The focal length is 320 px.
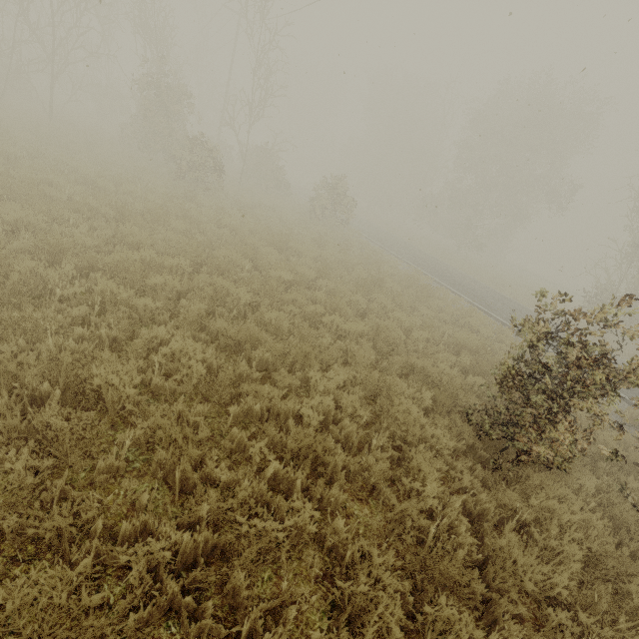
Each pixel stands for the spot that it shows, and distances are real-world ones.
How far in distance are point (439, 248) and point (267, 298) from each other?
95.4 ft

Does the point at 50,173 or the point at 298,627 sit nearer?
the point at 298,627

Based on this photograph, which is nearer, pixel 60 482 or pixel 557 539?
pixel 60 482

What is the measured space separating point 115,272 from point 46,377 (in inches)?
107

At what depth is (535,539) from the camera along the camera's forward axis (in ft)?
13.7

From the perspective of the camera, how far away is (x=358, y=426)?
5117 millimetres

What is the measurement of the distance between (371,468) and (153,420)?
9.22ft

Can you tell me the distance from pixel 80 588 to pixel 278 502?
1.64 m

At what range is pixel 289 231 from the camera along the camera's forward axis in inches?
570

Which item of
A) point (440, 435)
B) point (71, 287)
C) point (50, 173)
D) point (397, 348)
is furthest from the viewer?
point (50, 173)

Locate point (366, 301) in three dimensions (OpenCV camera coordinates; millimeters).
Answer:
(1488, -579, 10023)

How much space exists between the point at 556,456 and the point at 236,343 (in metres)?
5.26

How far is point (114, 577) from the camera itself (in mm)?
2623

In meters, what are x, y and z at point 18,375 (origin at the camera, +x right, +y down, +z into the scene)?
(-3.34, 0.63, 3.55)

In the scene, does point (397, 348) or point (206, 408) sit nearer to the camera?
point (206, 408)

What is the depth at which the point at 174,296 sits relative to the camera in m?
6.38

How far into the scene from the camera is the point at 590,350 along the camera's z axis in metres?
4.25

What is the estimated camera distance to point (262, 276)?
927cm

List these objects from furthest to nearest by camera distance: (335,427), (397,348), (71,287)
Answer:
(397,348) > (71,287) > (335,427)

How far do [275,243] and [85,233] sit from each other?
18.9ft

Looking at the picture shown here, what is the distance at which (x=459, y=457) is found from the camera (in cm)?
543
